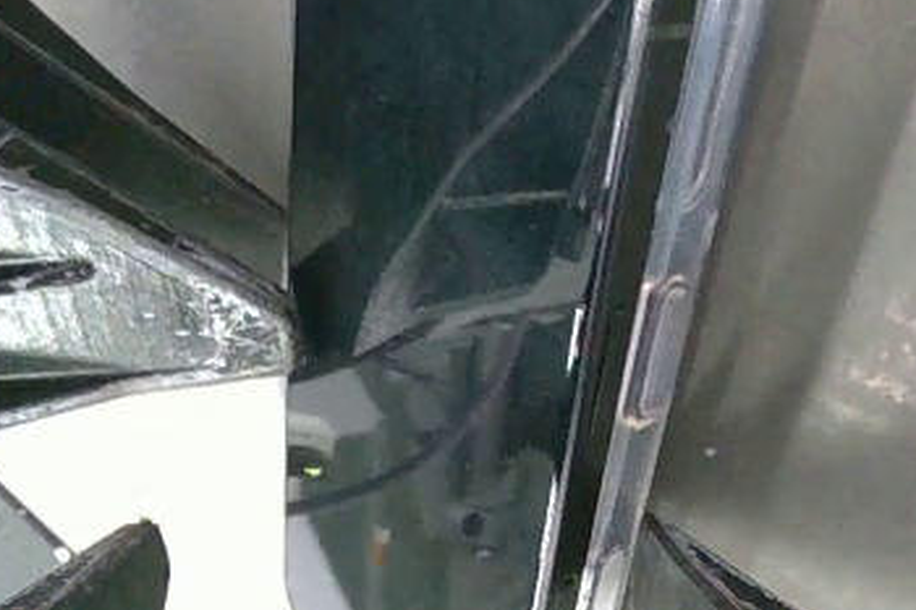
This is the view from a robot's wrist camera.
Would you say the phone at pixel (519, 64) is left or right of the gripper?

right

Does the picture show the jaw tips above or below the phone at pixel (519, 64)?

below

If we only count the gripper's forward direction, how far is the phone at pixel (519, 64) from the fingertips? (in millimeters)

26 millimeters

